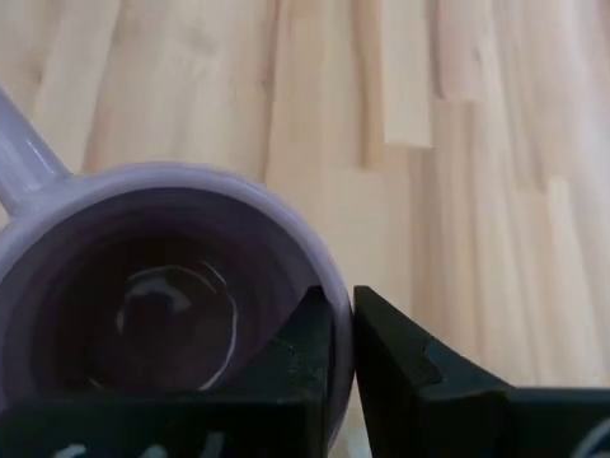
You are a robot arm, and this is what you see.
Seen from the camera, the spot at pixel column 201, row 65 lies at a depth of 35cm.
The z-distance from the camera to the spot at pixel column 412, row 235 is 32cm.
Looking through the camera, the spot at pixel column 305, row 372 is about 6cm away.
The image puts the spot at pixel column 417, row 94 at a depth of 36cm.
The distance from the camera to the spot at pixel column 41, row 134 comes out to 31cm.
distance from the spot at pixel column 412, row 235 to the spot at pixel column 409, row 201 is roughly 3cm
